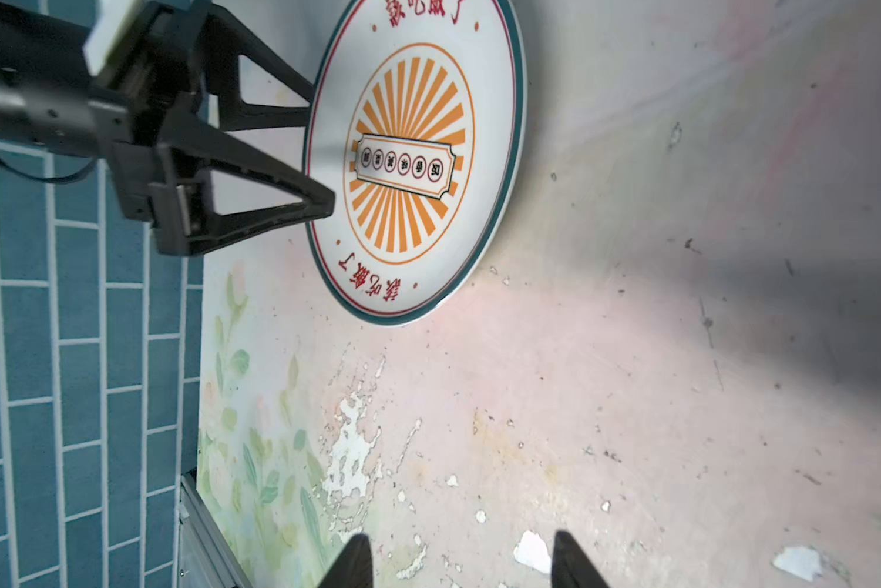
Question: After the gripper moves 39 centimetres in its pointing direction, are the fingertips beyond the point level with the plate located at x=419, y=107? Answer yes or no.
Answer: yes

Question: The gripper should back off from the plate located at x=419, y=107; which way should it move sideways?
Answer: right

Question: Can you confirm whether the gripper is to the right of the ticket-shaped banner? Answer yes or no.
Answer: yes

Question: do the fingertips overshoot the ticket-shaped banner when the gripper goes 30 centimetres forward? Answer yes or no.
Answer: yes

